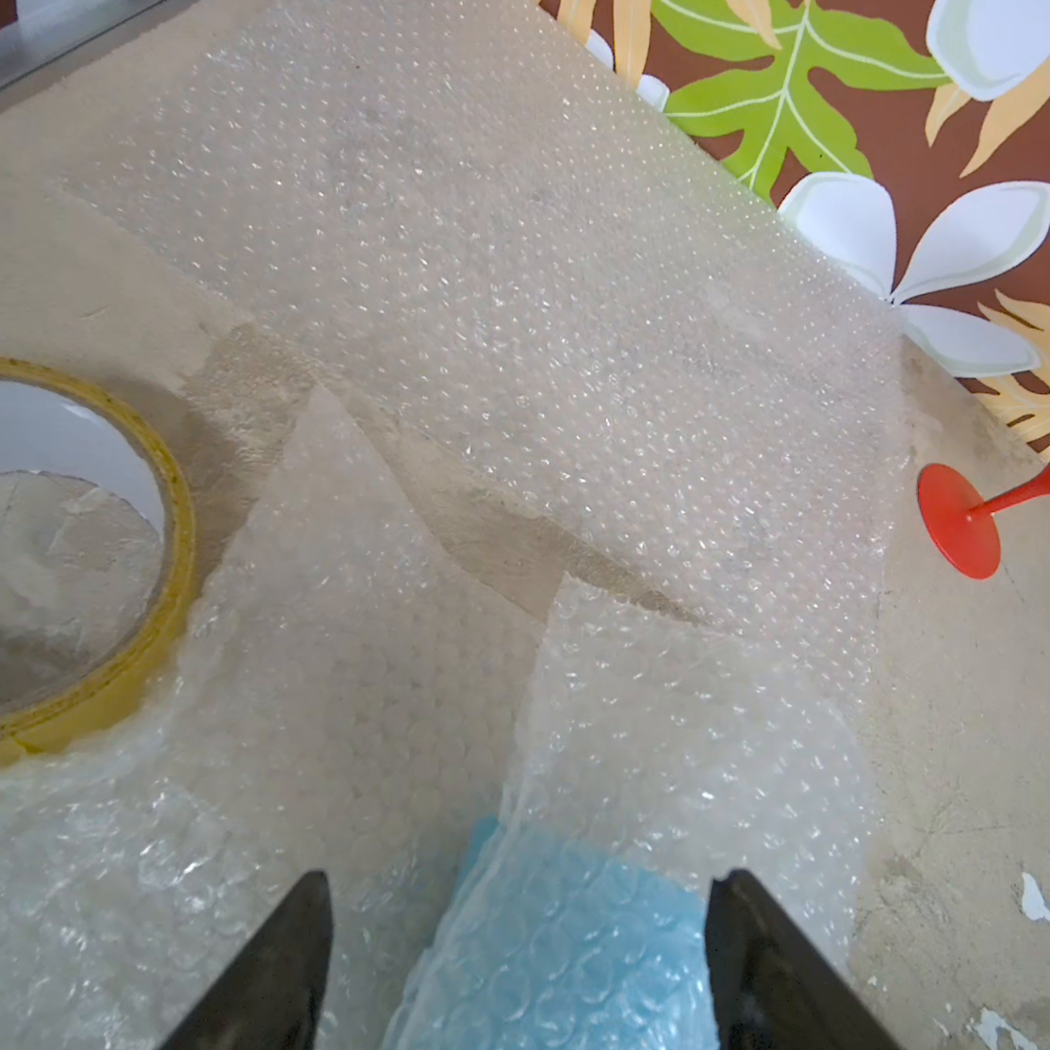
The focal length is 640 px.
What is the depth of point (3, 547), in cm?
18.3
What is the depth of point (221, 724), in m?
0.19
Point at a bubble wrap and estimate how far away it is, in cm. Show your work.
Pixel: (397, 171)
Endpoints: (230, 43), (887, 506)
Span in pixels = √((887 - 230)² + (506 - 43)²) = 804 px
Real span ≈ 40.3 cm
Depth = focal length · real span / span in pixels = 640 · 40.3 / 804 = 32.1 cm
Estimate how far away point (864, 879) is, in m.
0.28
